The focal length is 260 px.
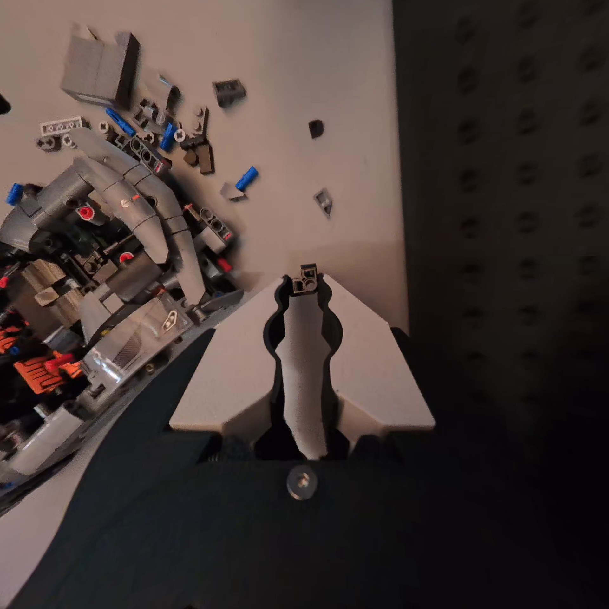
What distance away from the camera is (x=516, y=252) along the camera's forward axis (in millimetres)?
119

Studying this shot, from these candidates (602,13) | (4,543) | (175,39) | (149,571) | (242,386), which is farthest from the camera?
(4,543)

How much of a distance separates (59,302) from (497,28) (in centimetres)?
24.7

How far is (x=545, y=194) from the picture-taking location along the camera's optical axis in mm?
115

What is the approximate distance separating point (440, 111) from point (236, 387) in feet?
0.487

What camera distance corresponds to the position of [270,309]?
104 mm

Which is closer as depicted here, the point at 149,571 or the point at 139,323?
the point at 149,571

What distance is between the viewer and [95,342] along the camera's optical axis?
0.438 ft

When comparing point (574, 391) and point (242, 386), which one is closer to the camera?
point (242, 386)

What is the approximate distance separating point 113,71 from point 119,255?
114mm

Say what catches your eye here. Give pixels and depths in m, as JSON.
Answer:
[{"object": "grey lego car", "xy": [99, 263], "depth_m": 0.140}, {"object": "black perforated board", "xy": [494, 197], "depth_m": 0.118}]

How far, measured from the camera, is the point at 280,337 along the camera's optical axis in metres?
0.109

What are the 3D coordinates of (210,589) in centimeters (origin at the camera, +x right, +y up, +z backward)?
(-1.4, -4.2, -3.8)

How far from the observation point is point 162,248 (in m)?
0.123

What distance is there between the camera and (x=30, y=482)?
17.2cm

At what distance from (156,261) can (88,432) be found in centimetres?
13.9

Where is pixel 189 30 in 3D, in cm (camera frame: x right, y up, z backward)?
(-6.8, 16.3, -15.2)

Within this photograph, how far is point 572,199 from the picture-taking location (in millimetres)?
113
